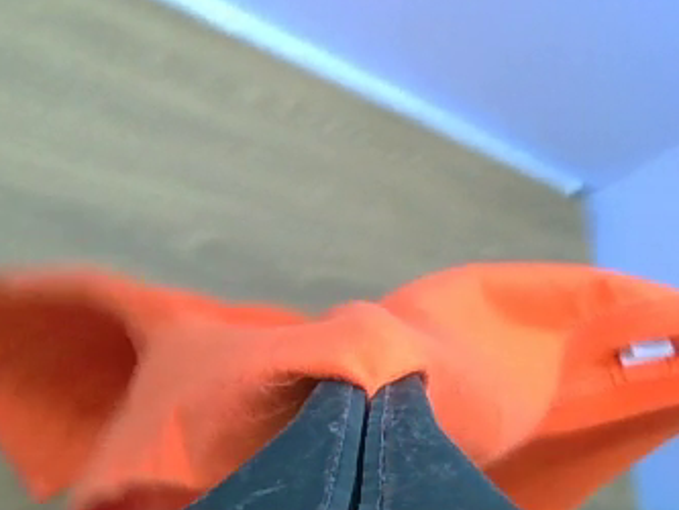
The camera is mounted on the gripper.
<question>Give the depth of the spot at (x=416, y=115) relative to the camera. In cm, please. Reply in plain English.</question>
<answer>From the look of it, the spot at (x=416, y=115) is 88.9 cm from the camera.</answer>
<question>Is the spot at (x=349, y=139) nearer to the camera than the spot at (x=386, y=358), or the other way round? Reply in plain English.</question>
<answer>Of the spot at (x=386, y=358) and the spot at (x=349, y=139), nearest the camera position is the spot at (x=386, y=358).</answer>
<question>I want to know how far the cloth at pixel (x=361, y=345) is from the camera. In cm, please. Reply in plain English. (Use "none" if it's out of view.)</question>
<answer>The cloth at pixel (x=361, y=345) appears at a camera distance of 13.6 cm.</answer>
